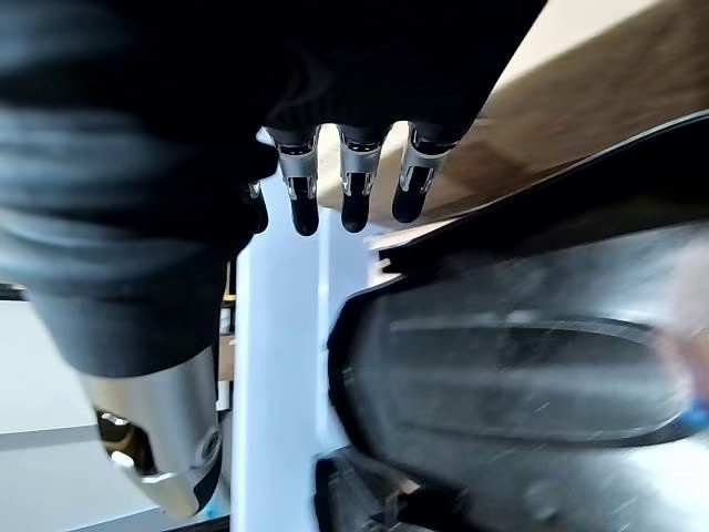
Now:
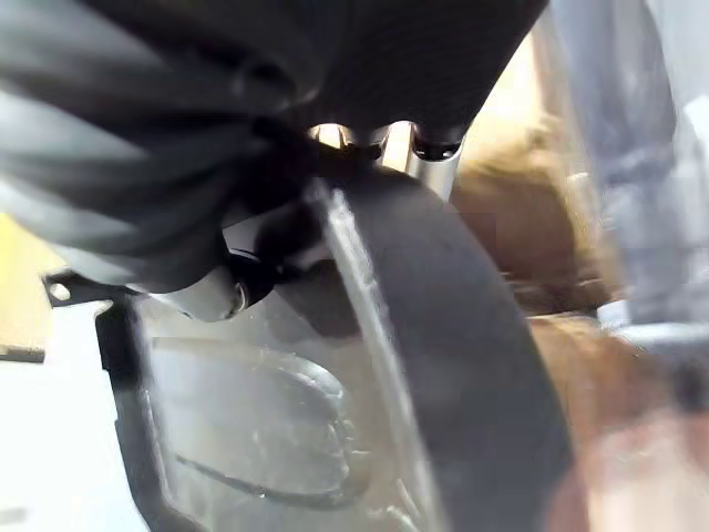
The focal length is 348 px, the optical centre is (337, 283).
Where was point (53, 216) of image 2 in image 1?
moved
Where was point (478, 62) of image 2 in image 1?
on the gripper
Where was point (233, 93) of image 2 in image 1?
on the gripper
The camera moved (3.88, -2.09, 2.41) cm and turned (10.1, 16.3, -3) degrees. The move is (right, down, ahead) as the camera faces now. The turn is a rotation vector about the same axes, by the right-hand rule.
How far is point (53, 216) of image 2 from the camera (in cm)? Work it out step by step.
Same point in image 1: it moved, so can't triangulate
Depth by eye ≈ 6.2 cm
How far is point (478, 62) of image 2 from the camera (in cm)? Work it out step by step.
Same point in image 1: it moves with the camera, so can't triangulate
Depth by eye ≈ 7.1 cm
